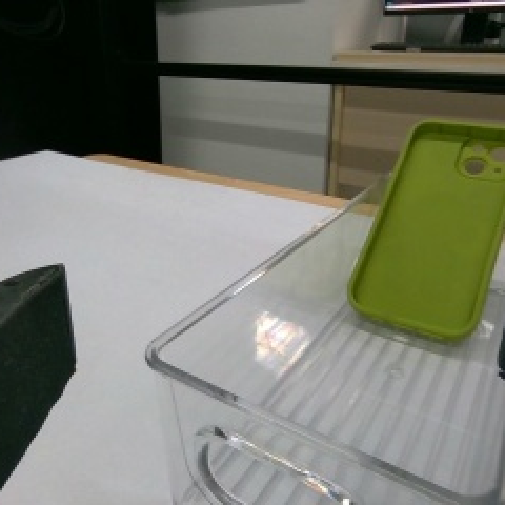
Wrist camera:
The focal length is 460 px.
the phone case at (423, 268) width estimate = 7.3 centimeters
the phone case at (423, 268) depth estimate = 27.7 centimeters
